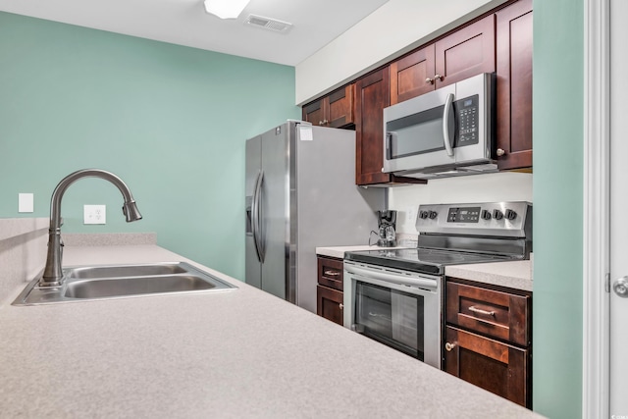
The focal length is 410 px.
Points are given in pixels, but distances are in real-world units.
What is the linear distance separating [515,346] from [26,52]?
3.35 m

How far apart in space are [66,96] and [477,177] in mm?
2806

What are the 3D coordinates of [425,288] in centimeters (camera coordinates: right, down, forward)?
(52, 37, 192)

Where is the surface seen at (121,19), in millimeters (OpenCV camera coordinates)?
(-1321, -1304, 2820)

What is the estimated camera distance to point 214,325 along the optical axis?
778mm

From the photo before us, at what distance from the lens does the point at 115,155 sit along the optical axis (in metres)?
3.02

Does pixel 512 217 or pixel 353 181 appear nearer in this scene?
pixel 512 217

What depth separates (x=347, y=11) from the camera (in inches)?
107

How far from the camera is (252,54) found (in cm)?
346

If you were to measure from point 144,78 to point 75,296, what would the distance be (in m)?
2.23

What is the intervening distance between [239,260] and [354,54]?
1.87 meters

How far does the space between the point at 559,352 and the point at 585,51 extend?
985mm

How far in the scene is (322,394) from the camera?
0.47 meters

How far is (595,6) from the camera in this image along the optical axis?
1.30 m

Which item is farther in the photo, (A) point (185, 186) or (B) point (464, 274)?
(A) point (185, 186)

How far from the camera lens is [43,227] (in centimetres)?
181

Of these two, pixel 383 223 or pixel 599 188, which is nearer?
pixel 599 188

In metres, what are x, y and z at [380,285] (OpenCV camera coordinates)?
(0.36, 0.41, 2.23)

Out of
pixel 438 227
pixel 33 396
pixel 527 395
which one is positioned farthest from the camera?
pixel 438 227

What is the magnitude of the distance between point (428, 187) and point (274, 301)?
2050 millimetres

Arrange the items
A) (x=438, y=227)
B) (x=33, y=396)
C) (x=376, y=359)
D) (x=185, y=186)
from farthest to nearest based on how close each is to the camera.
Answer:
1. (x=185, y=186)
2. (x=438, y=227)
3. (x=376, y=359)
4. (x=33, y=396)

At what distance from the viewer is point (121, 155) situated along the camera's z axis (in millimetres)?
3041

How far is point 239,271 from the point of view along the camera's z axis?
3.48 m
